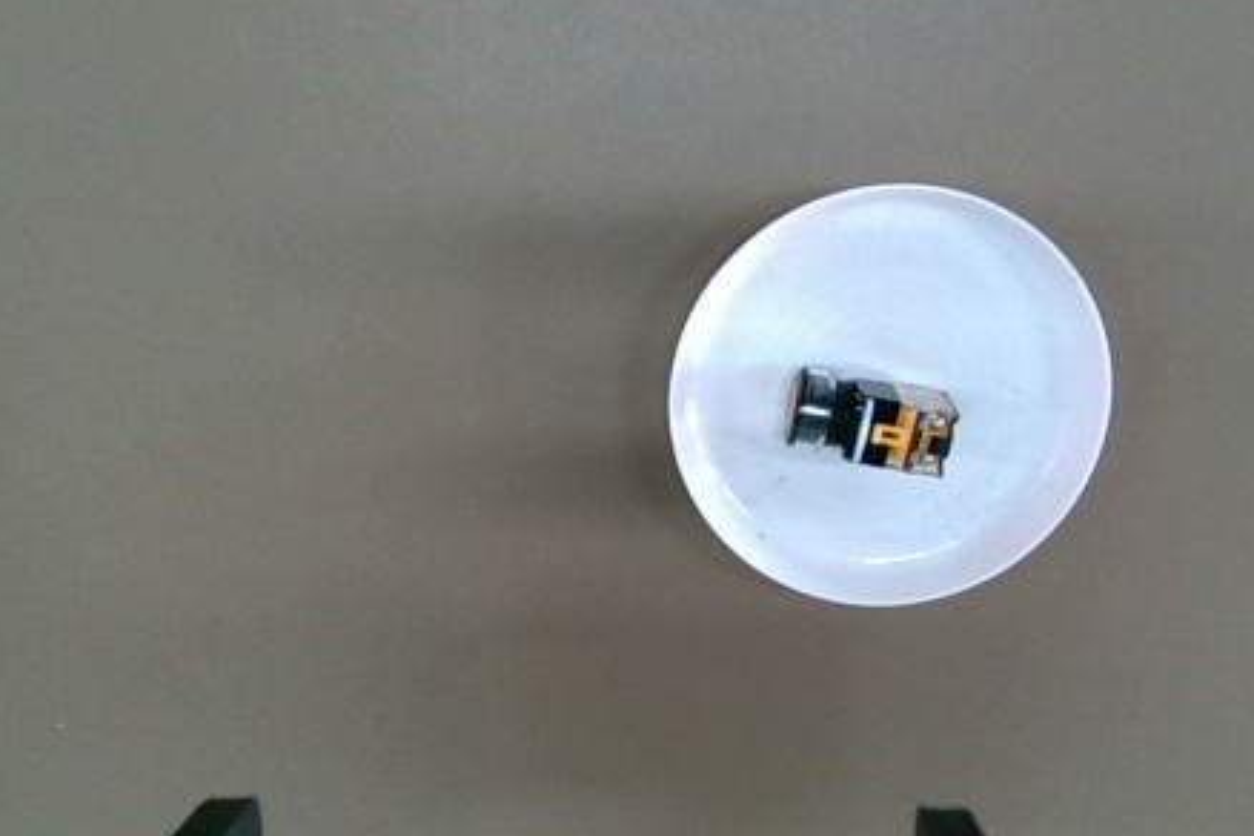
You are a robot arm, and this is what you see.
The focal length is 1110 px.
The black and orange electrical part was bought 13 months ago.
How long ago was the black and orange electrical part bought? 13 months ago
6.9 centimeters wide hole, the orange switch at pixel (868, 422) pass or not Yes.
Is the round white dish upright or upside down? Upright
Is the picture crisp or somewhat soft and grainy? Somewhat soft and grainy
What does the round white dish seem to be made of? It seems to be made of smooth, shiny plastic.
